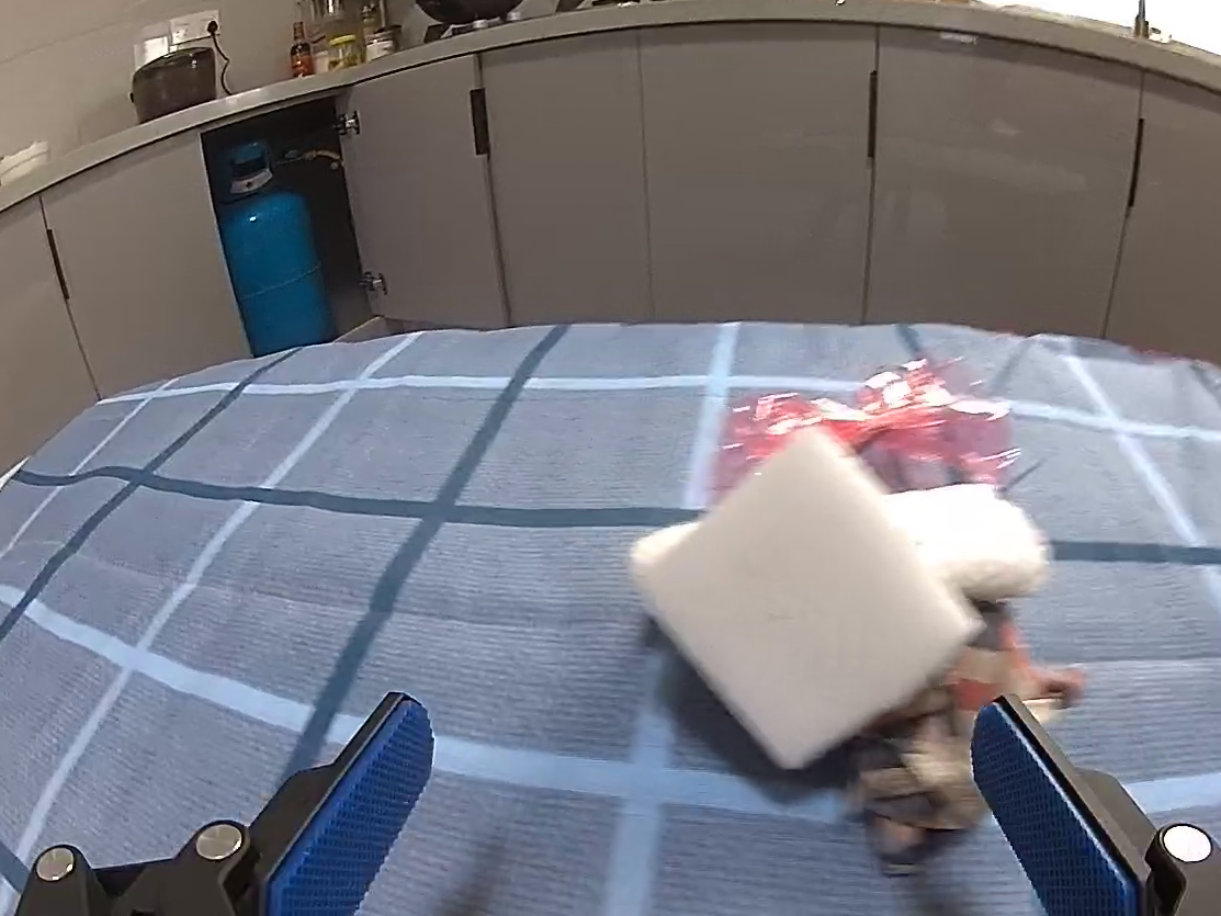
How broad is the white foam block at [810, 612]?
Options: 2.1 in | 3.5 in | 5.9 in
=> 2.1 in
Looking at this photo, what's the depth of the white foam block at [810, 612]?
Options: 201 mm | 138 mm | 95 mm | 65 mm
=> 138 mm
